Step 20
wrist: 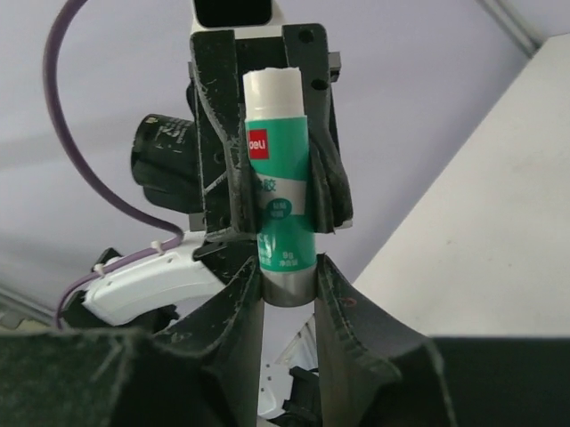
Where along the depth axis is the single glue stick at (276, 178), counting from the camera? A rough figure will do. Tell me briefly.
Depth: 114 millimeters.

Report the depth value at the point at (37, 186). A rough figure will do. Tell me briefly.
About 716 millimeters.

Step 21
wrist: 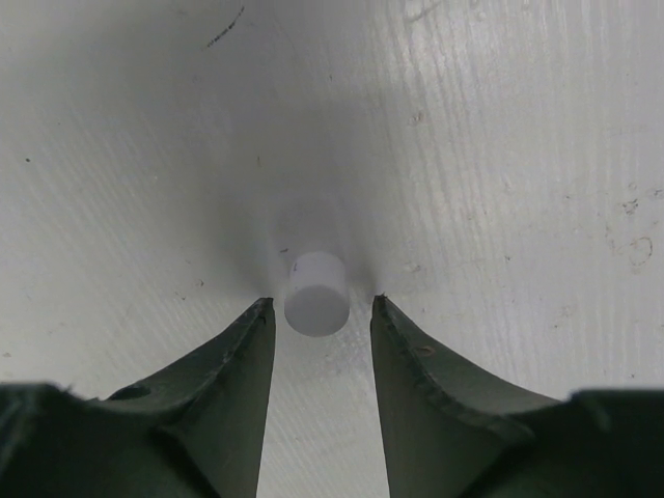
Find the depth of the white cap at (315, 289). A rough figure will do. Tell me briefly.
About 131 millimeters.

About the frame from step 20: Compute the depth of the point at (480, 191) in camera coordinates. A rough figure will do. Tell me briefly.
The point at (480, 191) sits about 659 millimeters away.

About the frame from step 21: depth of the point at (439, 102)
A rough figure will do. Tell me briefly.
Somewhere near 122 millimeters.

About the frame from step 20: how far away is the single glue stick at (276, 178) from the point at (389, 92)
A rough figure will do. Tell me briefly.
Best guess: 726 millimeters.

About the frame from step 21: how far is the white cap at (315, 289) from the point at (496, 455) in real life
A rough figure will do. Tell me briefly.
Roughly 87 millimeters.

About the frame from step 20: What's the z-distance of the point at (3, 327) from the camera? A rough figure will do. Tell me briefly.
I'd estimate 752 millimeters.

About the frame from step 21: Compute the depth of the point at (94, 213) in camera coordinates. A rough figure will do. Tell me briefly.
Its depth is about 138 millimeters.

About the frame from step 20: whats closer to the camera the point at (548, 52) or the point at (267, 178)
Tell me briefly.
The point at (267, 178) is closest.

